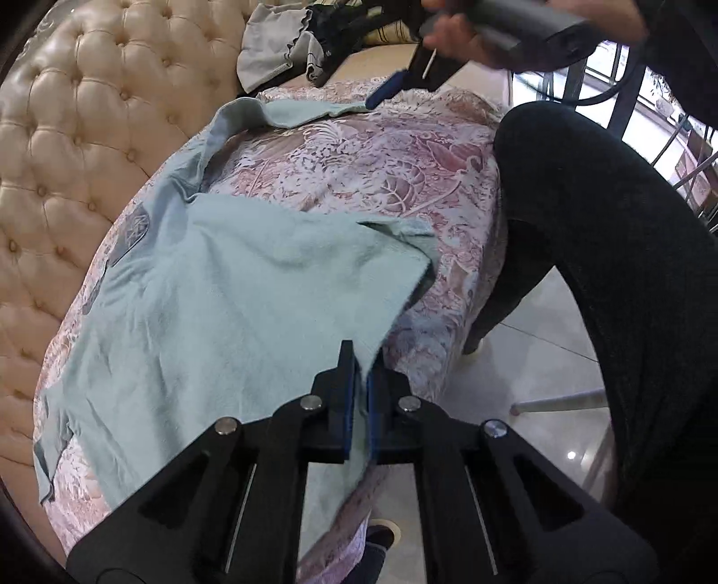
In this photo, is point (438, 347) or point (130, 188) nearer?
point (438, 347)

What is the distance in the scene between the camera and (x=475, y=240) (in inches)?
7.69

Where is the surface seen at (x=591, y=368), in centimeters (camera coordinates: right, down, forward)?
(79.0, 28.0, 66.8)

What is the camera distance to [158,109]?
1.382 feet

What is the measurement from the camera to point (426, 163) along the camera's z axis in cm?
23.6

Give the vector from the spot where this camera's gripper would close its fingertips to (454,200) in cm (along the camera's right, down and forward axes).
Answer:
(7.8, -10.5, 8.2)

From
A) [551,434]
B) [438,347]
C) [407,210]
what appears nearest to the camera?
[438,347]

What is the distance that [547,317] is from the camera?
0.806 meters

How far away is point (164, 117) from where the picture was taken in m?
0.445

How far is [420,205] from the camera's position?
8.36 inches

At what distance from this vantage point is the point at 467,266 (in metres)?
0.183

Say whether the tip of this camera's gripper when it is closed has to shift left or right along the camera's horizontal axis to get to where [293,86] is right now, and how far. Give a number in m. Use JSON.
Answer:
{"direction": "left", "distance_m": 0.132}

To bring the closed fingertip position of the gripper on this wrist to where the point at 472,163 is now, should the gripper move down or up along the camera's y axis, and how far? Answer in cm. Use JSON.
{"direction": "up", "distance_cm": 15.3}

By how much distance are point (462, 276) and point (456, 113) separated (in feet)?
0.769

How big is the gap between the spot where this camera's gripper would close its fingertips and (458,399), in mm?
737

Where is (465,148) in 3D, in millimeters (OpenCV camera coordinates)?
(106, -138, 241)

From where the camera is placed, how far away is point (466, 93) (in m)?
0.277

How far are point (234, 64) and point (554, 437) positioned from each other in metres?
1.417

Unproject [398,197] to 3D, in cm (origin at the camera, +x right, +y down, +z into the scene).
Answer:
(3.2, -7.3, 21.9)

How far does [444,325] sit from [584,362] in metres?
0.917

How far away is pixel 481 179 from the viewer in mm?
226

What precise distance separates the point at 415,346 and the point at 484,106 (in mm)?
310

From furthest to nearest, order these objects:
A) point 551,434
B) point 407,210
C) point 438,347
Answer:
1. point 551,434
2. point 407,210
3. point 438,347

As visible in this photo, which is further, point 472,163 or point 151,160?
point 151,160

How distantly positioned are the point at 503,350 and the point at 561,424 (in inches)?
13.09

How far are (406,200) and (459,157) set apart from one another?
0.270 feet

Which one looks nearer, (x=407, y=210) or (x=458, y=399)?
(x=407, y=210)
